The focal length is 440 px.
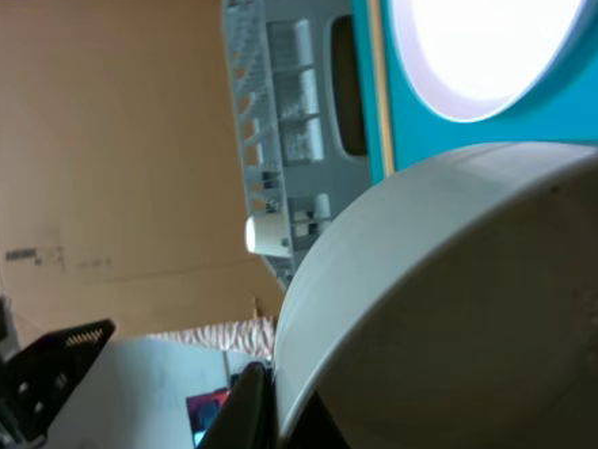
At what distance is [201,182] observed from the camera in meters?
1.020

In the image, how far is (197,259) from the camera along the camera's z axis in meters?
1.046

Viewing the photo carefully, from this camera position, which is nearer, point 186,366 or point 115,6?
point 115,6

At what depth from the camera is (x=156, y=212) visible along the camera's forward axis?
1.013 m

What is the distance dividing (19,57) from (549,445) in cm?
112.1

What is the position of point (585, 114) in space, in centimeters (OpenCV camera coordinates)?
(13.9, -5.3, 22.1)

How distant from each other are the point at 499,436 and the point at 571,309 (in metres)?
0.044

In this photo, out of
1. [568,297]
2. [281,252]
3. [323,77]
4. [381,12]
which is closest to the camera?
[568,297]

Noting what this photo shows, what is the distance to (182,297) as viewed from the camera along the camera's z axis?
1.051 m

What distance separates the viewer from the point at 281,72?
474 millimetres

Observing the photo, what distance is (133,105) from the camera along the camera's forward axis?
969mm

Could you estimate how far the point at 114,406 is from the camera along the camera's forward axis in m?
3.292

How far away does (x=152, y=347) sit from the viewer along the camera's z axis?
3280 mm

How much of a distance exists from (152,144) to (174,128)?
6.2 centimetres

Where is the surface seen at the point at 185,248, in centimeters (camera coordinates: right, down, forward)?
(-27.3, 5.8, 103.7)

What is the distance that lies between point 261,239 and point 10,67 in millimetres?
725

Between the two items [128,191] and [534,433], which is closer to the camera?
[534,433]

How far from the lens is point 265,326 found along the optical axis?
1238 mm

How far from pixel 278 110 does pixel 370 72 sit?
0.104m

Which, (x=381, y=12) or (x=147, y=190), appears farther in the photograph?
(x=147, y=190)

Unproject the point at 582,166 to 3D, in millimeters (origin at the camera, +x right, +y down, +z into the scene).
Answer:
(40, -8, 64)

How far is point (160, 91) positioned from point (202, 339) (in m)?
0.690

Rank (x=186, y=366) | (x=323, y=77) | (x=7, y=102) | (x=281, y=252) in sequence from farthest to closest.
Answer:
1. (x=186, y=366)
2. (x=7, y=102)
3. (x=281, y=252)
4. (x=323, y=77)
